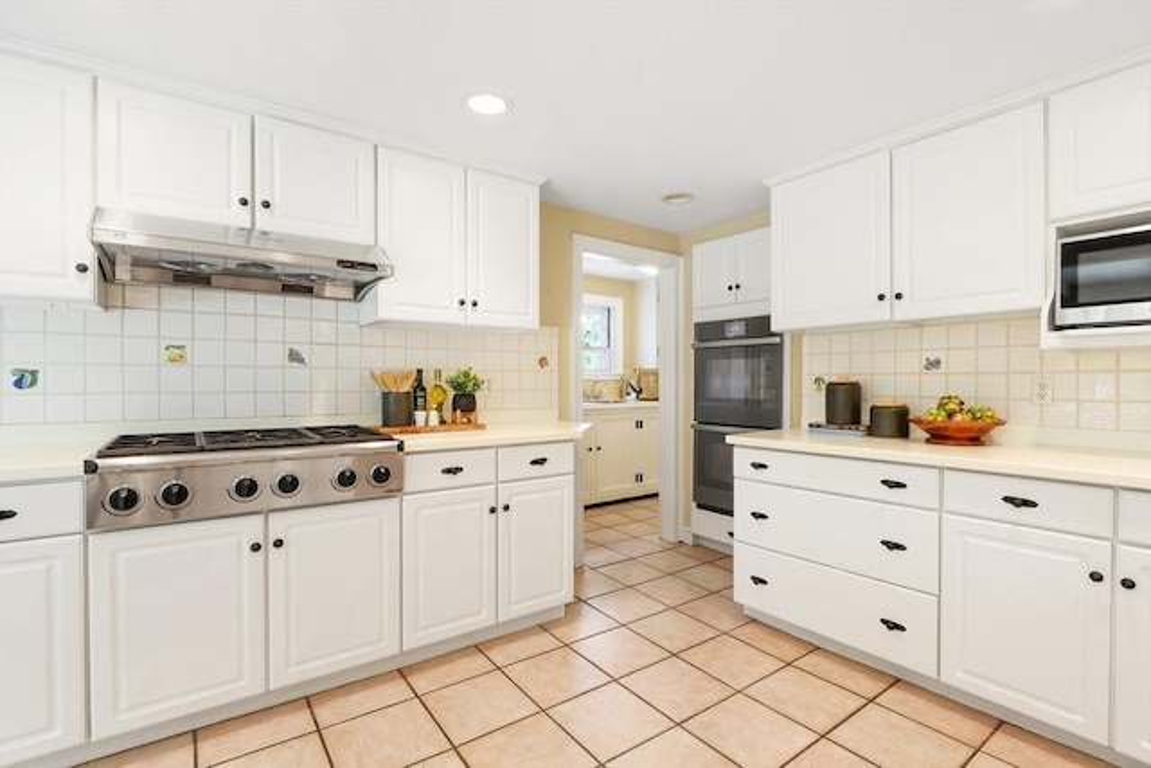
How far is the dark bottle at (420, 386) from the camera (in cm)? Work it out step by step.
Endpoints: (419, 368), (420, 410)
True size ~ 20.5 cm
Apparent size = sqrt((420 - 419)**2 + (410 - 368)**2) = 42 px
Focal length ~ 540 px
Distance = focal length * true size / apparent size = 540 * 20.5 / 42 = 263.6 cm
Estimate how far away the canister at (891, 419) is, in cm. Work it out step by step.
Endpoints: (869, 419), (910, 419)
True size ~ 19.3 cm
Apparent size = 910 - 869 = 41 px
Distance = focal length * true size / apparent size = 540 * 19.3 / 41 = 254.2 cm
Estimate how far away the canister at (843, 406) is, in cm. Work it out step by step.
Endpoints: (843, 380), (843, 427)
True size ~ 24.6 cm
Apparent size = 427 - 380 = 47 px
Distance = focal length * true size / apparent size = 540 * 24.6 / 47 = 282.6 cm
